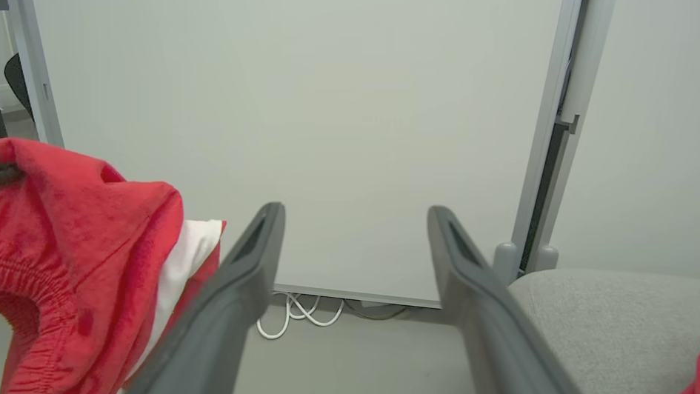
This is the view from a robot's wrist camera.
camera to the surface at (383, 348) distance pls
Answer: Somewhere near 0.78 metres.
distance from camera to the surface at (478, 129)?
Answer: It's 0.65 metres away.
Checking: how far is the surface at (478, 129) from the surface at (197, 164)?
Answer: ~0.56 metres
